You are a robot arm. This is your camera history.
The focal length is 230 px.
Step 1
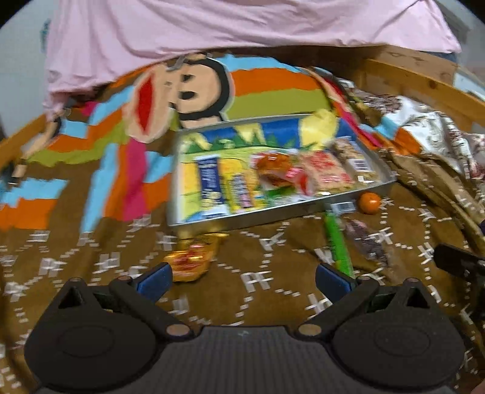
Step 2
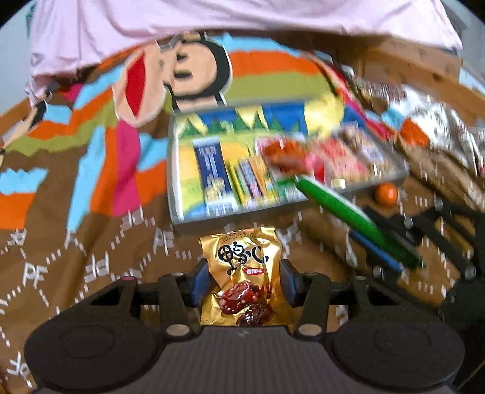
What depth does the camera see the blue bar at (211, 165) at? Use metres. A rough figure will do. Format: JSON {"value_m": 0.31}
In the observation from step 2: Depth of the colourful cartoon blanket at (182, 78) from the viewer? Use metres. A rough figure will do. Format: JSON {"value_m": 0.41}
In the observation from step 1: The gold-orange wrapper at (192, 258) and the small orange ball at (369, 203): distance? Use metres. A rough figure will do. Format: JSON {"value_m": 0.24}
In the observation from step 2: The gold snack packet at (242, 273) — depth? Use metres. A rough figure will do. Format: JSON {"value_m": 0.12}
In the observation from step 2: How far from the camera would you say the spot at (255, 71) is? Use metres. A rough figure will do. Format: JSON {"value_m": 0.44}
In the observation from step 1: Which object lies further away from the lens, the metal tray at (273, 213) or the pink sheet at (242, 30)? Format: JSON {"value": "pink sheet"}
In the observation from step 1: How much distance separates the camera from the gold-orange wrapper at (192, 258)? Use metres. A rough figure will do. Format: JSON {"value_m": 0.25}
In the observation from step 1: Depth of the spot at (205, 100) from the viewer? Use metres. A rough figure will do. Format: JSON {"value_m": 0.47}
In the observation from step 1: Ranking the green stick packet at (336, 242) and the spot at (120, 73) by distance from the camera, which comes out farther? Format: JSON {"value": "spot at (120, 73)"}
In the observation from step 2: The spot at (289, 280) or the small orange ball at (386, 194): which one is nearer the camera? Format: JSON {"value": "spot at (289, 280)"}
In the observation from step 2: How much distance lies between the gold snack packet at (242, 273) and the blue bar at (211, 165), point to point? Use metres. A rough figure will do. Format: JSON {"value_m": 0.22}
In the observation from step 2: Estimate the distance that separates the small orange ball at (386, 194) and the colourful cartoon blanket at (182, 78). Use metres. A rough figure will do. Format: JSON {"value_m": 0.44}
